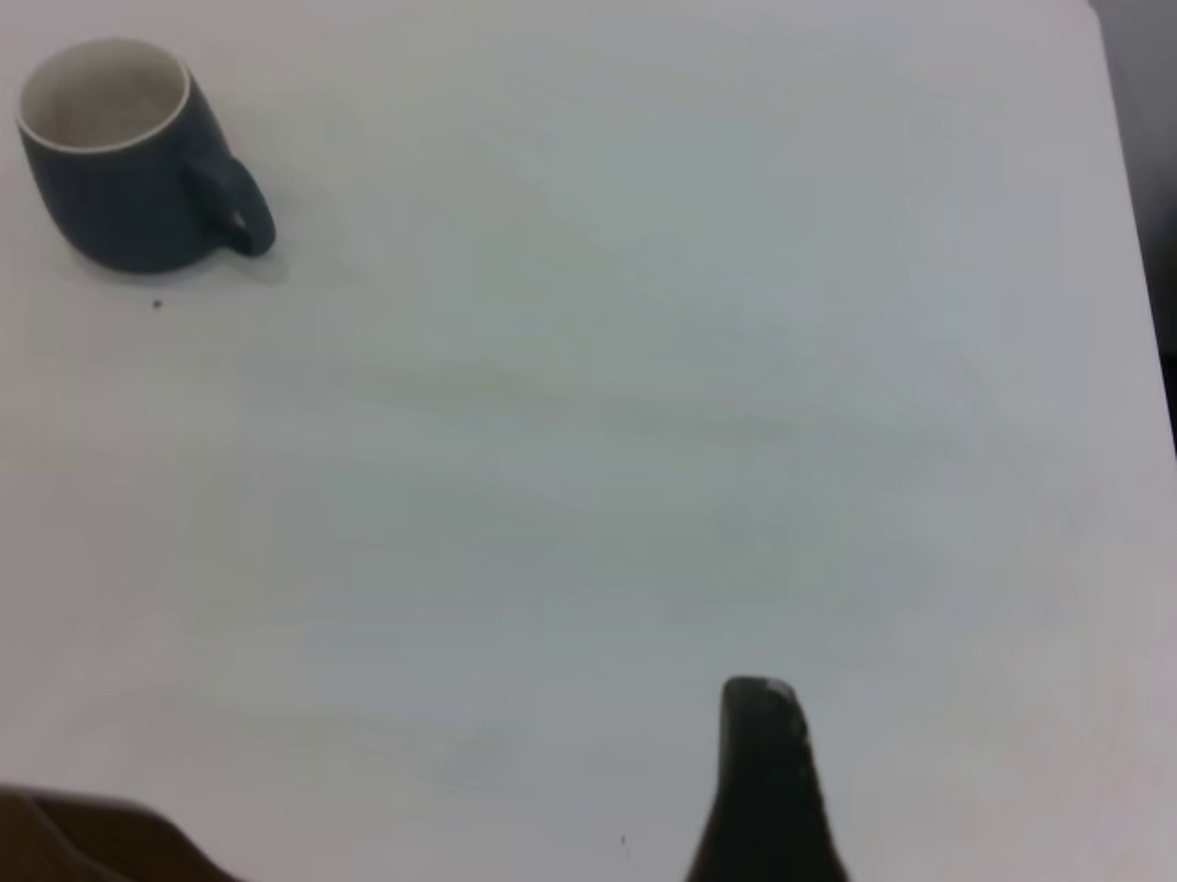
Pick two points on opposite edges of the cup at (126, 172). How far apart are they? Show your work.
Real span ~ 9.1 cm
Edges: (53, 216), (213, 121)
Span in pixels = sqrt((213 - 53)**2 + (216 - 121)**2) = 186 px
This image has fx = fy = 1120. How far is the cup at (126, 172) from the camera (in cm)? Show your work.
Distance from the camera = focal length * real span / span in pixels = 1120 * 9.1 / 186 = 54.8 cm
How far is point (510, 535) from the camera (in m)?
0.519
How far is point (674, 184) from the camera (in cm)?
62.6
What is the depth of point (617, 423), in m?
0.549
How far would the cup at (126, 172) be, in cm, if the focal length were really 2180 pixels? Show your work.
Distance from the camera = focal length * real span / span in pixels = 2180 * 9.1 / 186 = 106.7 cm
